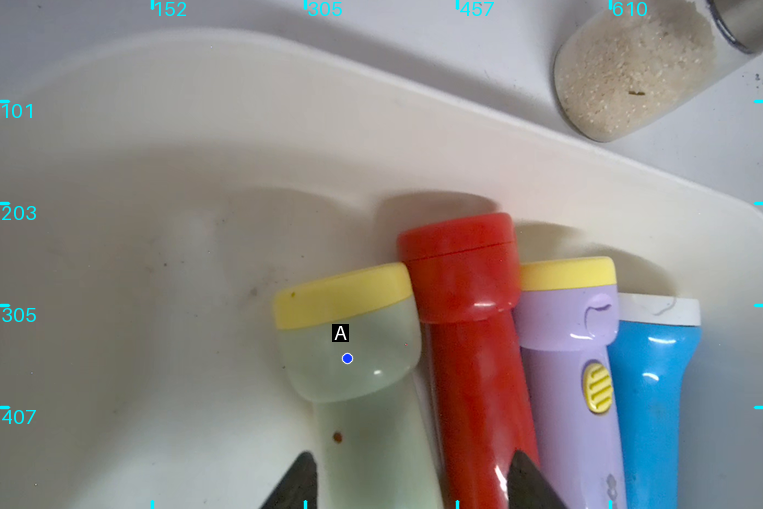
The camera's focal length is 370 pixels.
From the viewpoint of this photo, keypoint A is 112 millimetres away.
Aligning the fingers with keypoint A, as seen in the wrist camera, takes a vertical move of 12 millimetres up.
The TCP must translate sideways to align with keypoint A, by 19 millimetres left.
